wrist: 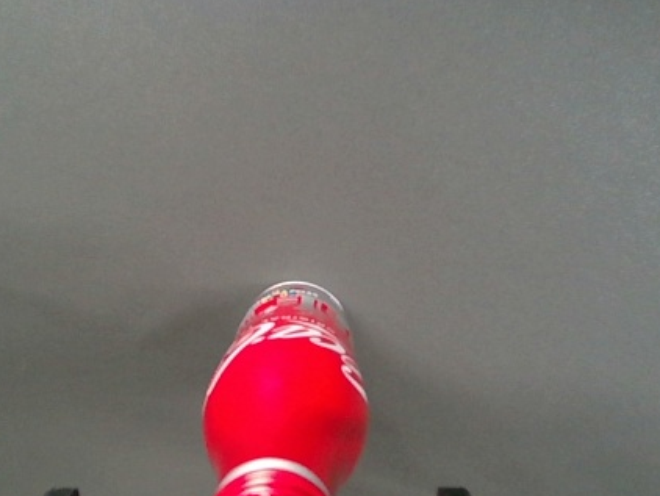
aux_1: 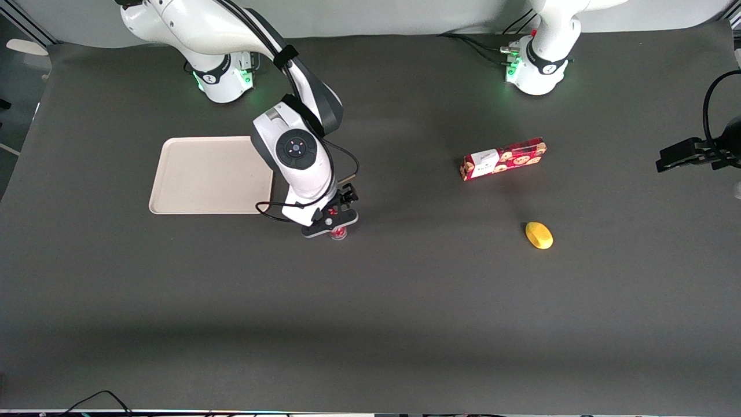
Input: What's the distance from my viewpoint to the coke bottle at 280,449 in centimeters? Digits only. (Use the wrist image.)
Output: 15.3
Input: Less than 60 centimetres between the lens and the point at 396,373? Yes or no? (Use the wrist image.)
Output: yes
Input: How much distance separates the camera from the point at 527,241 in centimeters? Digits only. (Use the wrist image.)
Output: 29.3
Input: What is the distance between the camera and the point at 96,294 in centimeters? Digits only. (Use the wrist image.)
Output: 28.3
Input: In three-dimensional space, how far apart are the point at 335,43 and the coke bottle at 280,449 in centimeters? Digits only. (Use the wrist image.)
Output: 19.3
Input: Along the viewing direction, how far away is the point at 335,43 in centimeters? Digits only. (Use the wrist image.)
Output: 27.9
